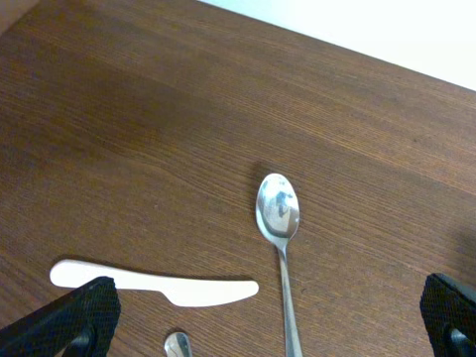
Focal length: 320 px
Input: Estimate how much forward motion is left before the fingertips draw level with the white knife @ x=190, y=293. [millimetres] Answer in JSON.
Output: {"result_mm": 134}
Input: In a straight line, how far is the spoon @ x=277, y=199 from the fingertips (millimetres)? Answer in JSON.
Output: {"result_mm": 201}
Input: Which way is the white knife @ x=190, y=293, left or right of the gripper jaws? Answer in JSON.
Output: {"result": "left"}
